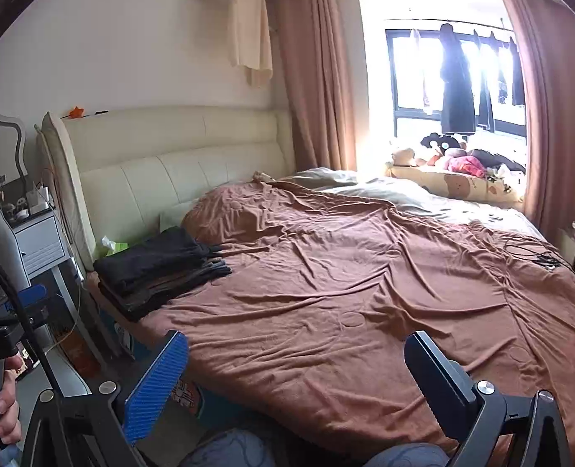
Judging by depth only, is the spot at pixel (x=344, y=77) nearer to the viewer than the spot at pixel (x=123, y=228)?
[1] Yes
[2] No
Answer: 2
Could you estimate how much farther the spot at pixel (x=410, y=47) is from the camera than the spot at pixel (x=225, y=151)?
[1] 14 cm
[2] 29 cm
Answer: 2
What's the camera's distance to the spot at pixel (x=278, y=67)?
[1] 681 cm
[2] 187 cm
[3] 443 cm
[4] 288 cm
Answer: 2
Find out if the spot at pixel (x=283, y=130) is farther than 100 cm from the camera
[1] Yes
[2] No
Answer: 1
